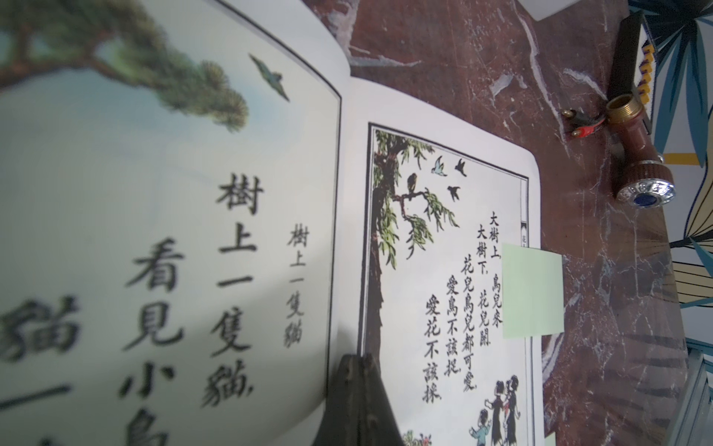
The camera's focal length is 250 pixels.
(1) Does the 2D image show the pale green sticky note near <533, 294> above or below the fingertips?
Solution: The pale green sticky note near <533, 294> appears above the fingertips in the 2D image.
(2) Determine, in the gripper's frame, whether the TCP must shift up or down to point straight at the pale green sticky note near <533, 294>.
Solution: It's down in the gripper's frame.
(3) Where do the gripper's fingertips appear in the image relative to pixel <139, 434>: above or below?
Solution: In the image, the gripper's fingertips are above pixel <139, 434>.
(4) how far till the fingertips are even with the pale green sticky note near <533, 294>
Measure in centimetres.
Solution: 6.7 cm or so.
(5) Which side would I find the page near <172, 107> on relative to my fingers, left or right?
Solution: That's left.
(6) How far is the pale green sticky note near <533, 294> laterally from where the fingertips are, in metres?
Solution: Best guess: 0.120 m to the right.
